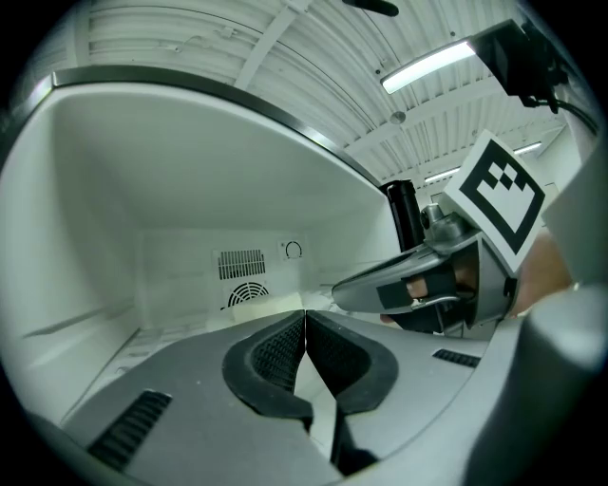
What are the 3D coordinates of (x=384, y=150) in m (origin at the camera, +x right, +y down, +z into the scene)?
(1.965, -2.264, 2.940)

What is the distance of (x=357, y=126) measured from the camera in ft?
7.29

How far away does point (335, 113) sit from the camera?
1916 millimetres

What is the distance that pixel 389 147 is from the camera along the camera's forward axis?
2823 millimetres

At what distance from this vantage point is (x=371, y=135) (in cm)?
231.0

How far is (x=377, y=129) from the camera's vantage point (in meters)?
2.19

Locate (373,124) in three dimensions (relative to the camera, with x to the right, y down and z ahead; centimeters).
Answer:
(132.2, -224.7, 214.6)

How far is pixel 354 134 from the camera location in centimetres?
241.6

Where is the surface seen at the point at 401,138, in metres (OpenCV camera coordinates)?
(2.186, -2.353, 2.470)

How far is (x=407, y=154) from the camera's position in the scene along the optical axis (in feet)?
10.01

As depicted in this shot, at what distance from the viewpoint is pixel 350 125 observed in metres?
2.20

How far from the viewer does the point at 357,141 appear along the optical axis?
8.353 feet
